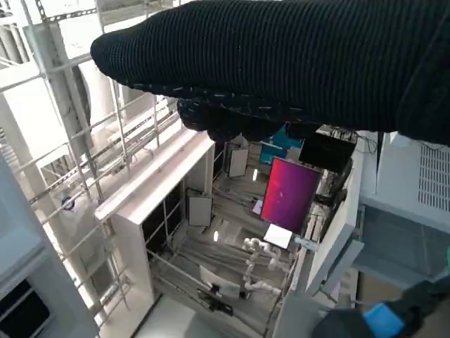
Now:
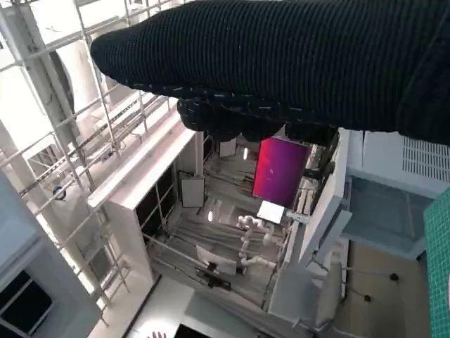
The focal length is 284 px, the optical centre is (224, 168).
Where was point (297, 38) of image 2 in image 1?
on the gripper
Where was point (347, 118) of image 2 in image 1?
on the gripper
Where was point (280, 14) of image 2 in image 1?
on the gripper
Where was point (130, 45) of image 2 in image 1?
on the gripper
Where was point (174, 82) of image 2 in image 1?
on the gripper
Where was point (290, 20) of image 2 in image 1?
on the gripper
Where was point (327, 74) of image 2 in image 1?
on the gripper
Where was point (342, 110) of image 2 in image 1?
on the gripper
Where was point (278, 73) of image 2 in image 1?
on the gripper
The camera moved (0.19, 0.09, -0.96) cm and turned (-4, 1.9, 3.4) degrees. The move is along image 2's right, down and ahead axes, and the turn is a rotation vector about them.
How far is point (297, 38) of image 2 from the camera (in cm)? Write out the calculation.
Match in image 1: it moves with the camera, so can't triangulate
Estimated depth ≈ 5.8 cm
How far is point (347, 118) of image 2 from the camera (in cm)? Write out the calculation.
Match in image 1: it moves with the camera, so can't triangulate
Estimated depth ≈ 6.1 cm
